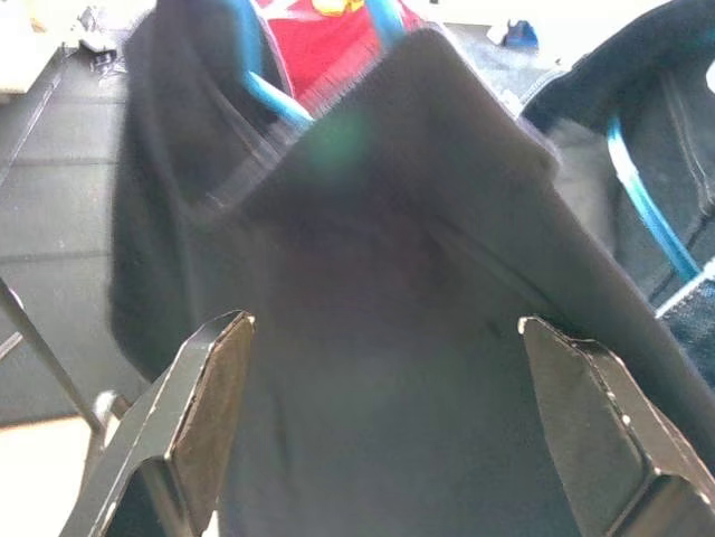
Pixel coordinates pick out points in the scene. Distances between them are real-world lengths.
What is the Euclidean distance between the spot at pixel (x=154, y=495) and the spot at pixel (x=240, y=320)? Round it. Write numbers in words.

Four centimetres.

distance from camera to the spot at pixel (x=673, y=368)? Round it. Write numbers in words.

Nine centimetres.

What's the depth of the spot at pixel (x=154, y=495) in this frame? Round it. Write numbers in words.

Seven centimetres.

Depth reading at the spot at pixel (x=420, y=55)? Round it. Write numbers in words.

Eight centimetres.

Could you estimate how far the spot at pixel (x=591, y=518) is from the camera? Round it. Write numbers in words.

Eight centimetres.

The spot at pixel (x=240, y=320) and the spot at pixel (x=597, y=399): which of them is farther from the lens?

The spot at pixel (x=240, y=320).

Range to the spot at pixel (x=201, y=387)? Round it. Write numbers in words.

Eight centimetres.

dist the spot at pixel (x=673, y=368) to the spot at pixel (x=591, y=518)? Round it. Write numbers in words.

Three centimetres.

